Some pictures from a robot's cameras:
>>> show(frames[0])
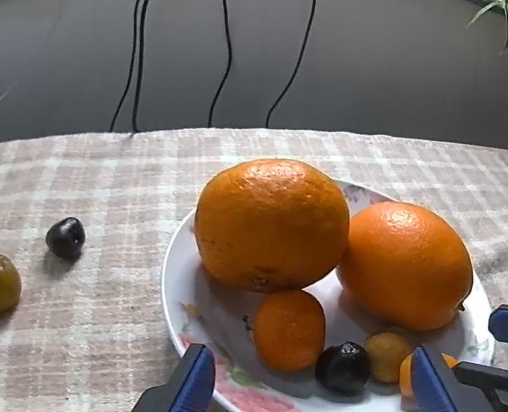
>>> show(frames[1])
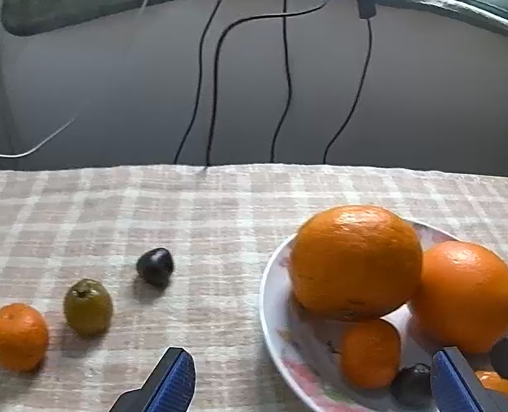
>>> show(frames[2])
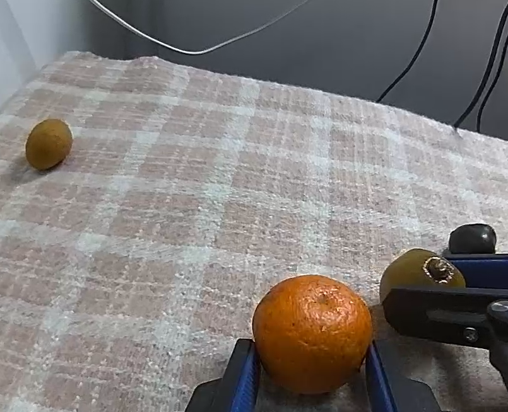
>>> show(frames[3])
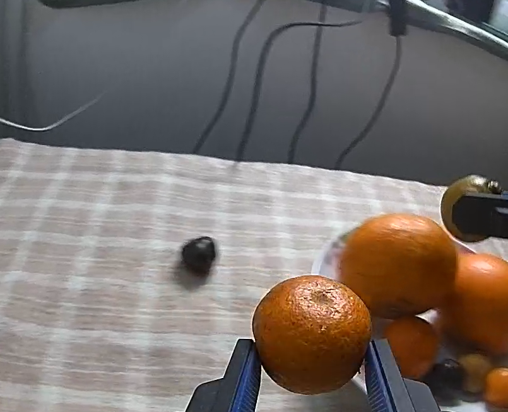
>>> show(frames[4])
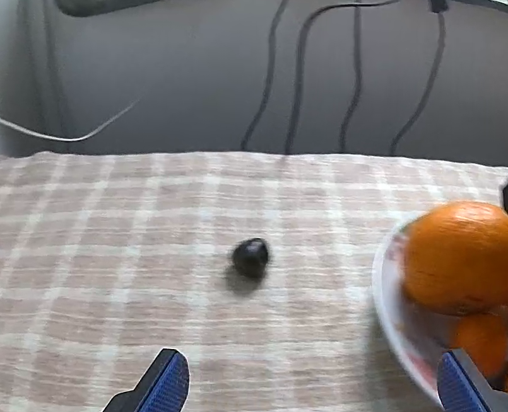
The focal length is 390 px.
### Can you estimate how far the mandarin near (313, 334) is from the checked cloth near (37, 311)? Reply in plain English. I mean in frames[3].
Straight-line distance, the checked cloth near (37, 311) to the mandarin near (313, 334): 7.2 inches.

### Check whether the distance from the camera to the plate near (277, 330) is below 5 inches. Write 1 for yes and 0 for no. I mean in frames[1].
0

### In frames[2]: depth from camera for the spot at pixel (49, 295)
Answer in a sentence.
The spot at pixel (49, 295) lies at roughly 5.4 inches from the camera.

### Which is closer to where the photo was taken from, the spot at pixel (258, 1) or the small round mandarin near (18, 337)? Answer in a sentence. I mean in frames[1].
From the camera's viewpoint, the closer of the spot at pixel (258, 1) and the small round mandarin near (18, 337) is the small round mandarin near (18, 337).

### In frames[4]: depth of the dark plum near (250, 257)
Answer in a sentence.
Looking through the camera, the dark plum near (250, 257) is about 9.2 inches away.

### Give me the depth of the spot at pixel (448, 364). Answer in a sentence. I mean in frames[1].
Along the camera's viewing axis, the spot at pixel (448, 364) is 3.7 inches out.

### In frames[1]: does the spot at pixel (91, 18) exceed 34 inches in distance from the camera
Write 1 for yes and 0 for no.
0

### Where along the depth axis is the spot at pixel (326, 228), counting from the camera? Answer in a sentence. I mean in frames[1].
From where the picture was taken, the spot at pixel (326, 228) is about 7.4 inches away.

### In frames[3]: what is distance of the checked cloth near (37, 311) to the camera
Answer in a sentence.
The checked cloth near (37, 311) has a depth from the camera of 8.1 inches.

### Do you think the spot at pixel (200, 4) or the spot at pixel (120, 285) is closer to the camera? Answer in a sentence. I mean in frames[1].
Between the spot at pixel (200, 4) and the spot at pixel (120, 285), the one that comes first in depth is the spot at pixel (120, 285).

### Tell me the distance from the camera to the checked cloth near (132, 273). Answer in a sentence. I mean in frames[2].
The range from the camera to the checked cloth near (132, 273) is 5.8 inches.

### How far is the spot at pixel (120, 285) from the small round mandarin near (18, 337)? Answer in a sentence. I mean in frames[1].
The small round mandarin near (18, 337) lies at a distance from the spot at pixel (120, 285) of about 3.3 inches.

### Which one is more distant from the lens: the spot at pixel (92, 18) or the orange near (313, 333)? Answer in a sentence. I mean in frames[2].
Of the spot at pixel (92, 18) and the orange near (313, 333), the one farther from the camera is the spot at pixel (92, 18).

